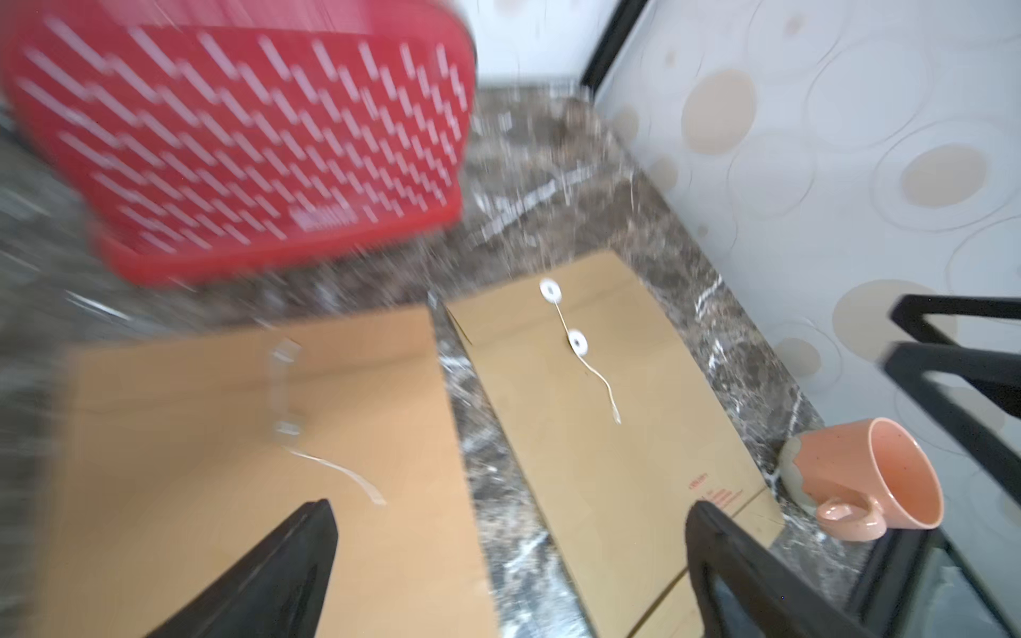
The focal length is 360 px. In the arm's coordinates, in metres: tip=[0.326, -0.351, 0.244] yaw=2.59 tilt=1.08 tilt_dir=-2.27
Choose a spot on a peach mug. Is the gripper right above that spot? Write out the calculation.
Peach mug: pixel (862, 479)
Going straight down, the gripper lands at: (430, 556)
Offset right in the picture ≈ 0.375 m
Offset up in the picture ≈ 0.056 m
Picture right, in the arm's axes = (cos(yaw), sin(yaw)) = (cos(2.59), sin(2.59)) = (-0.852, 0.524)
Picture up, in the arm's axes = (-sin(yaw), cos(yaw)) = (-0.524, -0.852)
Move = offset right × picture right + offset up × picture up = 0.375 × (-0.852, 0.524) + 0.056 × (-0.524, -0.852) = (-0.349, 0.149) m
Goal = tip + move = (0.326, -0.351) + (-0.349, 0.149) = (-0.023, -0.202) m
Distance to move = √((-0.349)² + 0.149²) = 0.379 m
Lined up (within 0.02 m)? 0.379 ≥ 0.02, so no
